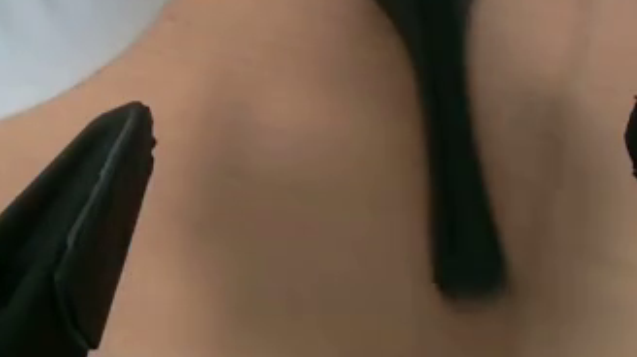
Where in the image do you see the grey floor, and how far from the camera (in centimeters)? I don't see the grey floor anywhere in the frame.
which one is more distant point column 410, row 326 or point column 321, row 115 I think point column 321, row 115.
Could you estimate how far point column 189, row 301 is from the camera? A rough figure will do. Estimated at 19 cm.
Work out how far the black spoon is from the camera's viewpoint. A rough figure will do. Looks like 20 cm.
